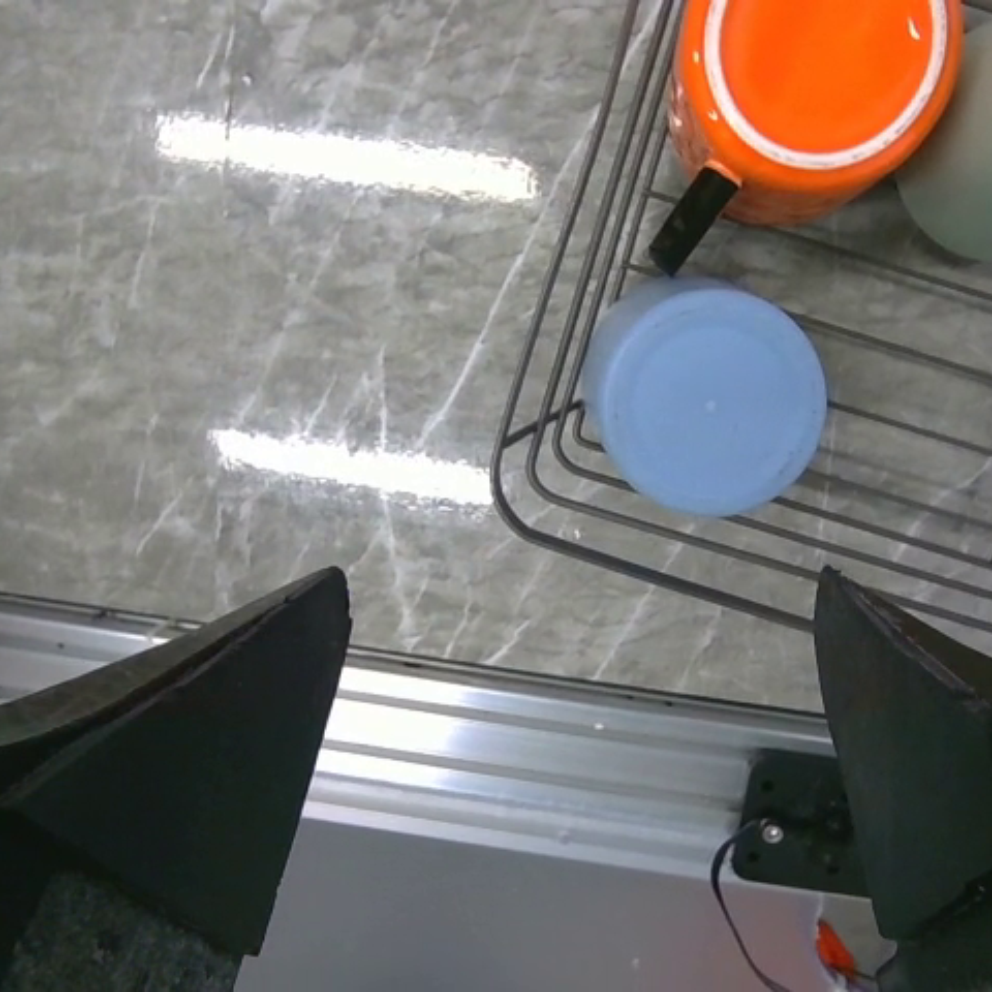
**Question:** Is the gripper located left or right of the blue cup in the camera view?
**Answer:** Left.

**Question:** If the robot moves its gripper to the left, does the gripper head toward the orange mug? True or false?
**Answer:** False.

